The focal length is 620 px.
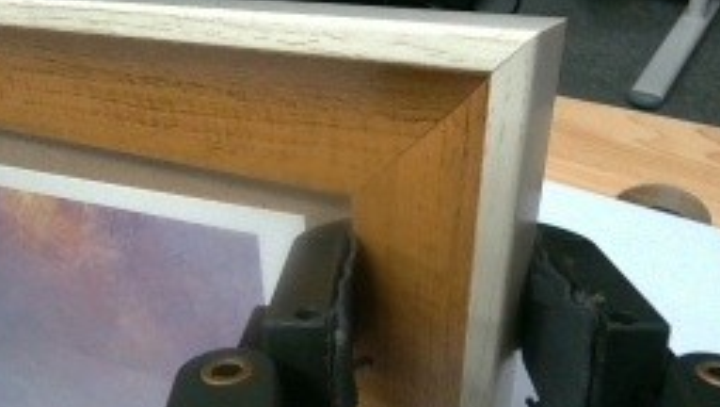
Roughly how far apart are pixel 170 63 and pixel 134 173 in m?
0.029

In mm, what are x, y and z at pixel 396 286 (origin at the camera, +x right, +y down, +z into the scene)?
(5, 12, 87)

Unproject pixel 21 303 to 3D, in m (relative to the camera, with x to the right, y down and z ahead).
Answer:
(-0.089, 0.026, 0.161)

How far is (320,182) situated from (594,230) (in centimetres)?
23.9

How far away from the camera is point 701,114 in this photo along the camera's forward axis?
1271 millimetres

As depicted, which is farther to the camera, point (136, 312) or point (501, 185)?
point (136, 312)

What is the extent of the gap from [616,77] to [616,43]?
141 mm

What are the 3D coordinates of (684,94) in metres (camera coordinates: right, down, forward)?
(0.704, -0.234, 1.325)

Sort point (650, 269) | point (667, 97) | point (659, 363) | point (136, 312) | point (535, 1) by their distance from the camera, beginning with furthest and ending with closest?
1. point (535, 1)
2. point (667, 97)
3. point (650, 269)
4. point (136, 312)
5. point (659, 363)

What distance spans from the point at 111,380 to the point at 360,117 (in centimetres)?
11.0

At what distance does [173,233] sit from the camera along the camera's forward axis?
11.4 cm

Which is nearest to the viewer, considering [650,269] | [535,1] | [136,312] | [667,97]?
[136,312]

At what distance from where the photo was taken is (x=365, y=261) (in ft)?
0.294

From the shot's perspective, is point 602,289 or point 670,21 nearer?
point 602,289

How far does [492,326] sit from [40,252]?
0.112 metres

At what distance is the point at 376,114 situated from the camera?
82mm

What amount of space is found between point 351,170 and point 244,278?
0.035 m

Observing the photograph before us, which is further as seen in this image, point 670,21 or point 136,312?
point 670,21

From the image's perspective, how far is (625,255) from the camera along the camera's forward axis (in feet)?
0.924

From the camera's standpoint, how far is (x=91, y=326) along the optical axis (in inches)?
5.76

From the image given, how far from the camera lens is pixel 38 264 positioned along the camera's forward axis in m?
0.148

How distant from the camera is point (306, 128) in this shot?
8.8 cm

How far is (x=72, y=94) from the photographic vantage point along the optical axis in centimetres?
10.6
